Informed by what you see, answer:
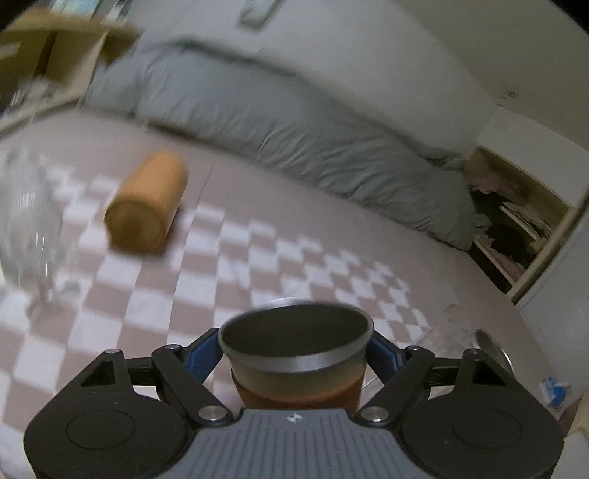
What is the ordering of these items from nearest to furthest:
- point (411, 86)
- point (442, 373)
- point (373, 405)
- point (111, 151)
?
point (373, 405)
point (442, 373)
point (111, 151)
point (411, 86)

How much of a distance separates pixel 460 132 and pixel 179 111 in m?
1.543

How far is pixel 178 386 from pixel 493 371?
10.4 cm

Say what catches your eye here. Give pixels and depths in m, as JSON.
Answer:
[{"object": "brown sleeve", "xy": [300, 398], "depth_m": 0.108}, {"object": "orange cylinder", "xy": [147, 203], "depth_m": 0.220}]

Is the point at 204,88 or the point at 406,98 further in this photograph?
the point at 406,98

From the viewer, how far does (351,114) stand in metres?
1.087

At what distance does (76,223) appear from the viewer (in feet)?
0.748

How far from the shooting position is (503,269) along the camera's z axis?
1147 mm

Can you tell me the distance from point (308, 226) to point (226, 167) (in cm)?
29.9

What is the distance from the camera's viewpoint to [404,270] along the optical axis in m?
0.752

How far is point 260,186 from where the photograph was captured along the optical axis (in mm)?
741

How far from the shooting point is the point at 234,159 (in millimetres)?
820

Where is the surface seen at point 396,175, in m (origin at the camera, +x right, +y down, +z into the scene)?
(0.443, -0.401, 1.092)

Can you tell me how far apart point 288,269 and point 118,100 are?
799 mm

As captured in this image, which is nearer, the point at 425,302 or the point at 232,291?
the point at 232,291

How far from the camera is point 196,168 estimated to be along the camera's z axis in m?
0.646

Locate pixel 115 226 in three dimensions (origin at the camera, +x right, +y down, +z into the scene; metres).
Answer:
(-0.176, -0.040, 0.226)

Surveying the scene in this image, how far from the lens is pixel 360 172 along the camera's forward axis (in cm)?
102.4
